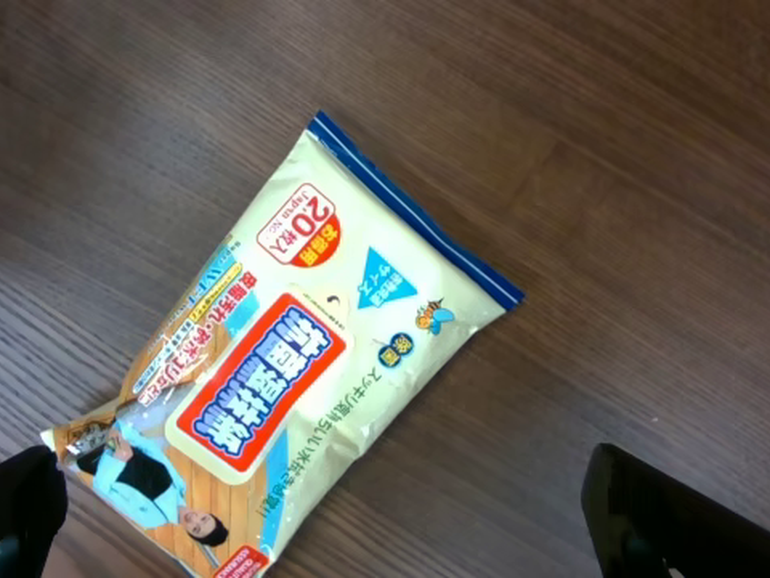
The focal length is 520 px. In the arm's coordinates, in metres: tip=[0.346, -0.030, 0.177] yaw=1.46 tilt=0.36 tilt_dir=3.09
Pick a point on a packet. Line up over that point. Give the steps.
Packet: at (336, 299)
Going straight down, the gripper lands at: (329, 327)
Gap right in the picture: about 0.003 m
Gap up in the picture: about 0.013 m
Picture right, in the arm's axes = (cos(yaw), sin(yaw)) = (cos(1.46), sin(1.46)) = (0.111, 0.994)
Picture up, in the arm's axes = (-sin(yaw), cos(yaw)) = (-0.994, 0.111)
Move = gap right * picture right + gap up * picture up = 0.003 * (0.111, 0.994) + 0.013 * (-0.994, 0.111) = (-0.013, 0.004) m
Target = tip + move = (0.346, -0.030) + (-0.013, 0.004) = (0.333, -0.026) m
Distance to move = sqrt((-0.013)^2 + 0.004^2) = 0.014 m
Lined up before moving (within 0.02 m)? 0.014 < 0.02, so yes
